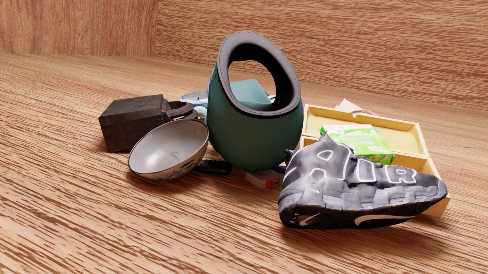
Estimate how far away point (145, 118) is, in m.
0.76
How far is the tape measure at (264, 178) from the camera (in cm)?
66.4
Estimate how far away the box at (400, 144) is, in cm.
67.8
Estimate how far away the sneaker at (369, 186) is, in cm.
53.4
